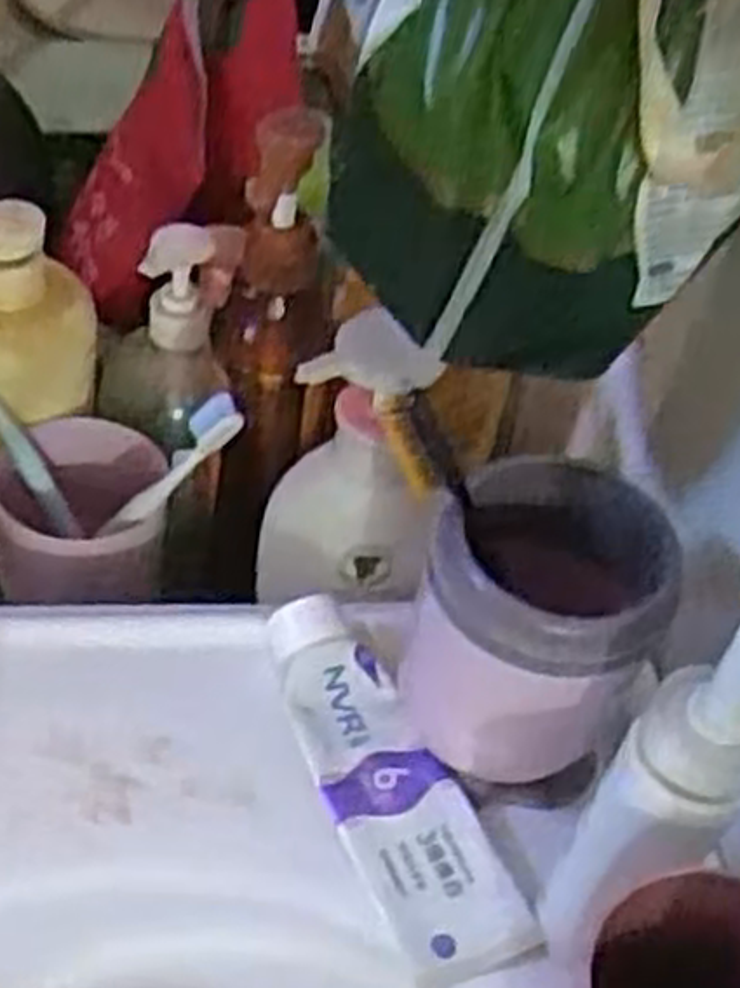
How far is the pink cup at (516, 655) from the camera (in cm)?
51.1
